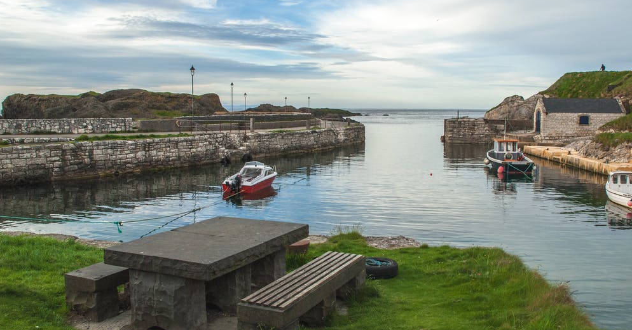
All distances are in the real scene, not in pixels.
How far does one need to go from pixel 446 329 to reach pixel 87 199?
72.6ft

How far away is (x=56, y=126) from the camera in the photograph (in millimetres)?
36562

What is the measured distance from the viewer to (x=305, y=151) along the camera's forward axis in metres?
52.3

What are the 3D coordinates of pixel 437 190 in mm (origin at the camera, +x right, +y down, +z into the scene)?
(6680, 1396, 29051)

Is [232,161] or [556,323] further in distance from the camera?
[232,161]

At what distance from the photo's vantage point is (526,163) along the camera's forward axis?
36.1 meters

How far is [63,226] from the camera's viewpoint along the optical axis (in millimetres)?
19515

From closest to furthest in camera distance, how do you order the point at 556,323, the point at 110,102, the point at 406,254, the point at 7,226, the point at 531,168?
the point at 556,323 < the point at 406,254 < the point at 7,226 < the point at 531,168 < the point at 110,102

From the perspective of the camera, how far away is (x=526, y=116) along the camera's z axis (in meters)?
73.7

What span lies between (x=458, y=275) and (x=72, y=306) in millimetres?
6271

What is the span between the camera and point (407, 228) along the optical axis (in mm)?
18716

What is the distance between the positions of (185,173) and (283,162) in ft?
31.4

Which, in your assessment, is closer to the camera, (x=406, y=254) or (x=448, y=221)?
(x=406, y=254)

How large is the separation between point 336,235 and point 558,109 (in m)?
51.7

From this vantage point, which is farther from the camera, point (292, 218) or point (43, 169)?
point (43, 169)

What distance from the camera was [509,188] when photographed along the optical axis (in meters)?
30.4

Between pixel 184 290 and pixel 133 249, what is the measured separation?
95 centimetres

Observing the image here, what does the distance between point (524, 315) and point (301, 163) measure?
3581 centimetres

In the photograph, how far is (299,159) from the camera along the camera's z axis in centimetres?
4622

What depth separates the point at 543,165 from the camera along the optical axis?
42.2 m

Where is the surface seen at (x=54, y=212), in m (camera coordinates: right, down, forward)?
(-10.70, 1.94, 22.35)

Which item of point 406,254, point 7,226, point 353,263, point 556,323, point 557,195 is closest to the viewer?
point 556,323

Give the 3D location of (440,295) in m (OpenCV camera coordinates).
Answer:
(2.03, 2.13, 8.65)
